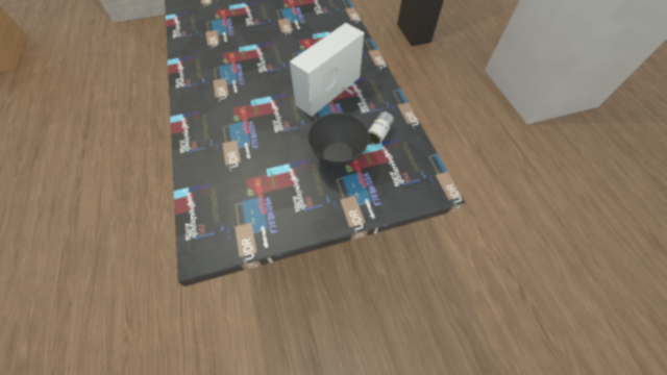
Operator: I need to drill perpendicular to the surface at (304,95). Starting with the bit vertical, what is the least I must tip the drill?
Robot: ~90 degrees
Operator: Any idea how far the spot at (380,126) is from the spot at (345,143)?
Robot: ~0.076 m
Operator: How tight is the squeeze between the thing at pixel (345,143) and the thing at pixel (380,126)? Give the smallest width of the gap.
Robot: ~0.023 m
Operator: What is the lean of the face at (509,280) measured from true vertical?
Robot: ~90 degrees
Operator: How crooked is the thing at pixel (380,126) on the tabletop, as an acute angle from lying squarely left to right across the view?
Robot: ~61 degrees
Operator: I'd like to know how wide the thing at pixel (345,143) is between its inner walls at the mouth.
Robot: ~0.110 m
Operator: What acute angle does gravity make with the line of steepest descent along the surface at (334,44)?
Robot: ~90 degrees
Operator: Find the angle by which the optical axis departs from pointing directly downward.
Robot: ~30 degrees
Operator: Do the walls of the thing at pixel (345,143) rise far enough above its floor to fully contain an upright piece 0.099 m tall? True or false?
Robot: false
